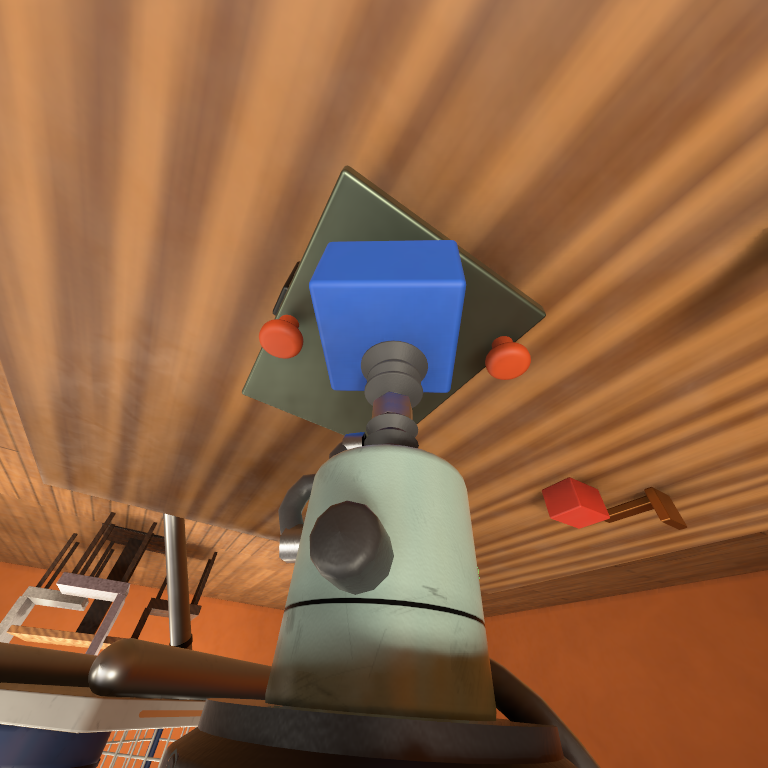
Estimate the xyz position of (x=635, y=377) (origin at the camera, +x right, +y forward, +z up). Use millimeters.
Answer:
(197, 252, 5)

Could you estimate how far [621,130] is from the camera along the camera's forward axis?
14.7cm

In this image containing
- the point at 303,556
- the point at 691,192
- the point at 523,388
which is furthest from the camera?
the point at 523,388

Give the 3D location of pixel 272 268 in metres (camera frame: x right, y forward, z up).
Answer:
(-0.071, 0.204, 0.073)

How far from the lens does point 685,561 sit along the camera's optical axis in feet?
8.46

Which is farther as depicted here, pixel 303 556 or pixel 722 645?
pixel 722 645

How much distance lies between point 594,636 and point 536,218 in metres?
4.77

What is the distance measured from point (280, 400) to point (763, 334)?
0.33 metres

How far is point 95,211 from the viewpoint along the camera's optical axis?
185 mm

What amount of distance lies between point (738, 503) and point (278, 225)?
573mm

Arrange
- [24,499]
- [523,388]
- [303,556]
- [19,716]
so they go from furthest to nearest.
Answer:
1. [24,499]
2. [19,716]
3. [523,388]
4. [303,556]

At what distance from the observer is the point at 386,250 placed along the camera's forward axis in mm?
111

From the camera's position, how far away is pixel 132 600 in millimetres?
4221

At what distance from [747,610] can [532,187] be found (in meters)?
4.25

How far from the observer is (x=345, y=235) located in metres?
0.14

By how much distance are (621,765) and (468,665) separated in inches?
191.13

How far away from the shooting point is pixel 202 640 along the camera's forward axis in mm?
4355

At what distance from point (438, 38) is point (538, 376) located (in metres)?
0.21

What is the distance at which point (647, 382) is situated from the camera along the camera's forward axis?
0.26 meters

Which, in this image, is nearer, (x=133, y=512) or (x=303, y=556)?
(x=303, y=556)

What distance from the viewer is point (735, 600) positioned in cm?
269.1

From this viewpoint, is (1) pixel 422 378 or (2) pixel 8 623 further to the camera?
(2) pixel 8 623

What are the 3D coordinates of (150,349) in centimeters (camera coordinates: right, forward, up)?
(-18.8, 25.9, 2.8)
